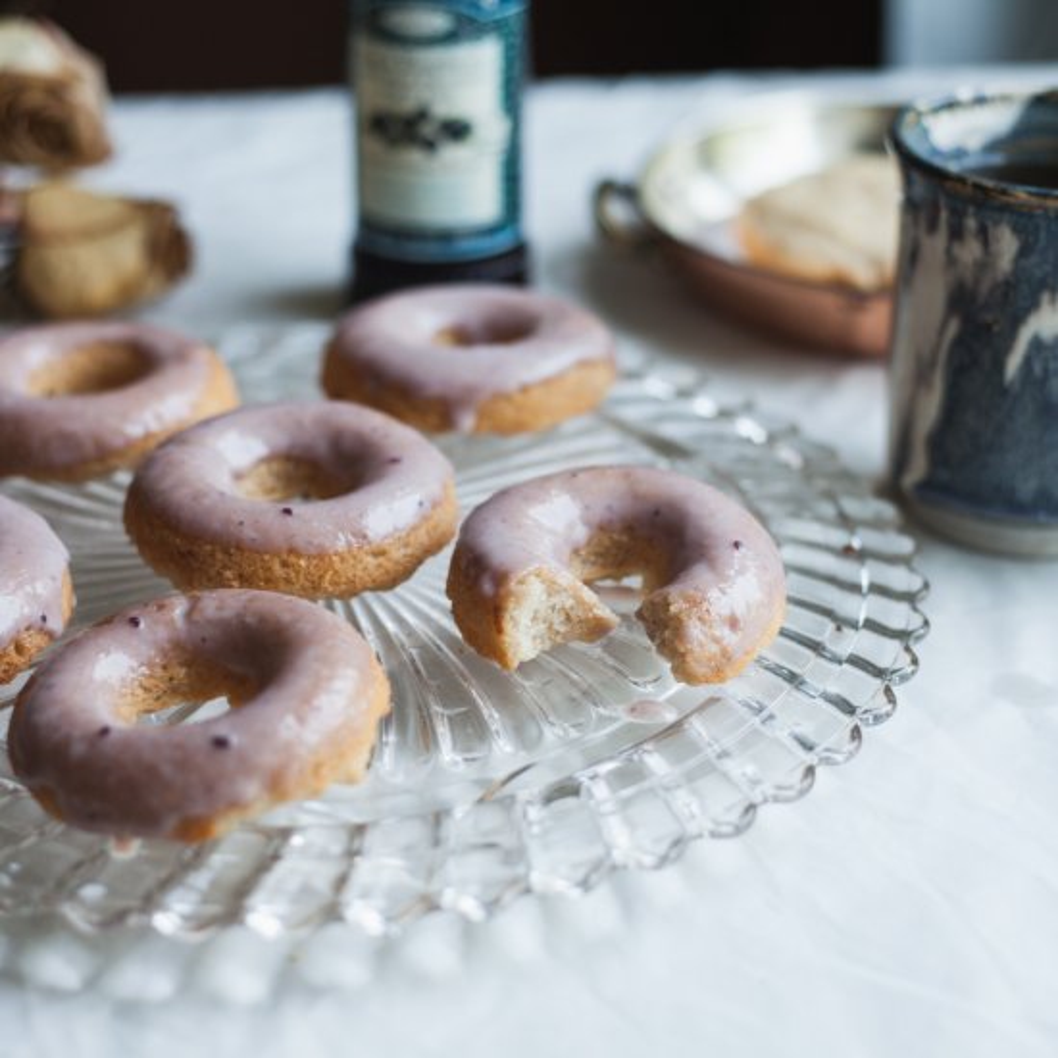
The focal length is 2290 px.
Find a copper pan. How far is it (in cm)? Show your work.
Location: (718, 193)
Opposite edges: (672, 139), (887, 347)
Span in the image = √((887 − 672)² + (347 − 139)²) = 299 px
True span ≈ 10.2 cm
Distance = focal length × true span ÷ span in the image = 2290 × 10.2 ÷ 299 = 78.1 cm
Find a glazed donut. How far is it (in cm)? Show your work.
Location: (212, 756)
Opposite edges: (12, 753), (381, 676)
Span in the image = √((381 − 12)² + (753 − 676)²) = 377 px
True span ≈ 8.3 cm
Distance = focal length × true span ÷ span in the image = 2290 × 8.3 ÷ 377 = 50.4 cm
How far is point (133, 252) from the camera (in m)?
0.726
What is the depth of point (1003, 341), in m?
0.585
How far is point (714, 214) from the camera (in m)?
0.782
